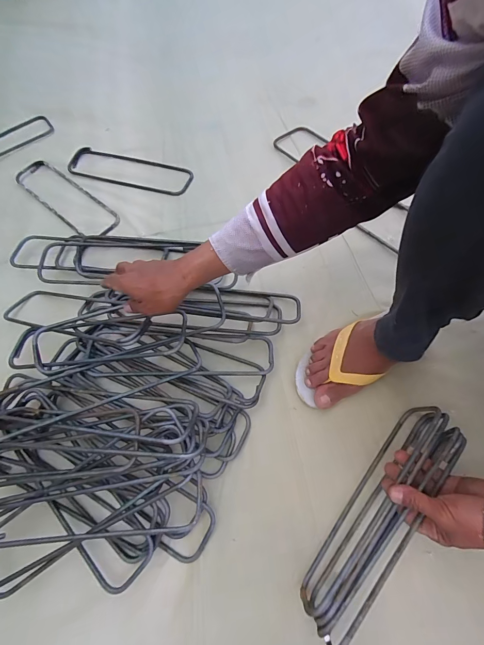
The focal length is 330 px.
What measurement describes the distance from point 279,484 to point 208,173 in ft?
2.138

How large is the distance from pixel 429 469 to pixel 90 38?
1.458 metres

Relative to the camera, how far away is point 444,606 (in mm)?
457

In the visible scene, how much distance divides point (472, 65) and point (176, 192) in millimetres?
607

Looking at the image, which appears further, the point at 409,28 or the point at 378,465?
the point at 409,28

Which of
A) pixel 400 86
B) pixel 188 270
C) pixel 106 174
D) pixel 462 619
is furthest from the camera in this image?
pixel 106 174

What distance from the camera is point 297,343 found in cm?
57.6

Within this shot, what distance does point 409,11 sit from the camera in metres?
1.223

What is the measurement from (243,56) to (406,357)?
47.30 inches

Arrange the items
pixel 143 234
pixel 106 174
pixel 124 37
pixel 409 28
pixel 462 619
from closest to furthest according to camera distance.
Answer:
pixel 462 619
pixel 143 234
pixel 106 174
pixel 124 37
pixel 409 28

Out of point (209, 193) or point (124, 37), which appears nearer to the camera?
point (209, 193)

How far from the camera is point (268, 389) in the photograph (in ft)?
1.783

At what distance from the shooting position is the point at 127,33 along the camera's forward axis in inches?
41.52

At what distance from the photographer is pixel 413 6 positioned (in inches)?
47.62

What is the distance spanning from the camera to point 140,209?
2.326 ft

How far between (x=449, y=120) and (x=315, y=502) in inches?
18.59

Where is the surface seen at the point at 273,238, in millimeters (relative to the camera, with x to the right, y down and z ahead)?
(37, -99, 385)

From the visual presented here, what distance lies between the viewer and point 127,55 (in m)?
1.051

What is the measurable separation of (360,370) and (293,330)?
0.139m

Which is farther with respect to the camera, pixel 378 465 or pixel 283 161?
pixel 283 161

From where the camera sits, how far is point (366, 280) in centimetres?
62.0

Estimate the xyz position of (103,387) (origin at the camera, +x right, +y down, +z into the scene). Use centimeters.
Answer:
(-23.4, 11.0, 55.1)

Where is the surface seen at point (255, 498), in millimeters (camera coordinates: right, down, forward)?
(19, 257, 476)
